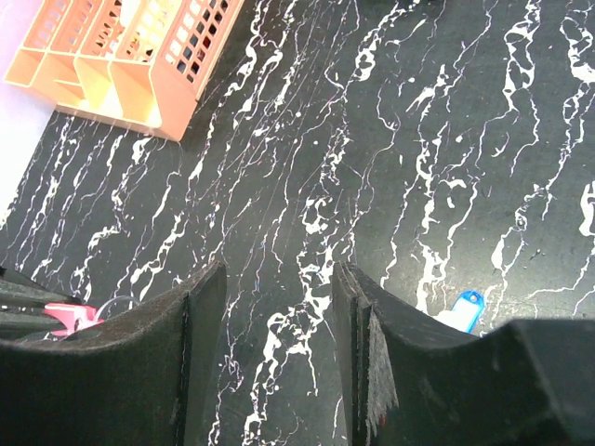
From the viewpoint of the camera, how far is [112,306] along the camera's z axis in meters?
0.487

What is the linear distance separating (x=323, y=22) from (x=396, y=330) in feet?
1.611

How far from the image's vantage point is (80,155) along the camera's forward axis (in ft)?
1.972

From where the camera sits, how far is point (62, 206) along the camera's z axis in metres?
0.583

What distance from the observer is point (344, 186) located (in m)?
0.402

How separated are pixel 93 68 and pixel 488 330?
60.6 cm

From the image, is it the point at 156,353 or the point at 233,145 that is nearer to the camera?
the point at 156,353

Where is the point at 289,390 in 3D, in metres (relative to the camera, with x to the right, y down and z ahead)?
(-0.009, 0.165, 0.366)

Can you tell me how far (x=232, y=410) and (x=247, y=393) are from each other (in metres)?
0.025

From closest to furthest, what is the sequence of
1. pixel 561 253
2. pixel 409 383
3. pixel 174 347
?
pixel 409 383, pixel 174 347, pixel 561 253

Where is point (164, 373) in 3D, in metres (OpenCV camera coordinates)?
(-0.027, 0.029, 0.073)

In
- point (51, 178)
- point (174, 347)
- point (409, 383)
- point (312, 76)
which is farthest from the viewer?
point (51, 178)

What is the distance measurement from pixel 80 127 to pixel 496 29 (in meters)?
0.631

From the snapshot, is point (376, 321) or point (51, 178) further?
point (51, 178)

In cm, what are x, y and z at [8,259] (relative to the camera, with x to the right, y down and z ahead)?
(-48.3, 5.6, 60.4)

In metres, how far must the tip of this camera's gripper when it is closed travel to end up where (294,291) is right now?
0.249

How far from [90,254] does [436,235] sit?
47.3 centimetres

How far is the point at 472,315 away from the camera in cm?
31.7

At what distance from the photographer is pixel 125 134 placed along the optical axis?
0.570 m

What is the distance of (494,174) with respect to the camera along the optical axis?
13.57 inches

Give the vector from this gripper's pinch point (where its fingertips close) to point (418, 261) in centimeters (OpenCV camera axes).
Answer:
(12.4, 1.7, 20.2)

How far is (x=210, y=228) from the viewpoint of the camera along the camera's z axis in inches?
18.01

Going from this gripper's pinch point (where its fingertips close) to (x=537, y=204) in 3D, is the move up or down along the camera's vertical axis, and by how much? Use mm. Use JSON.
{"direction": "up", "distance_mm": 36}

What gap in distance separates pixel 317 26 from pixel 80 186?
435mm

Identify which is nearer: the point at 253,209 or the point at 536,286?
the point at 536,286

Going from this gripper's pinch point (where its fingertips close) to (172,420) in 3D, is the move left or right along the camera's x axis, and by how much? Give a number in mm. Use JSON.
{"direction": "left", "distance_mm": 19}

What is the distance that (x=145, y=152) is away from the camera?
1.772ft
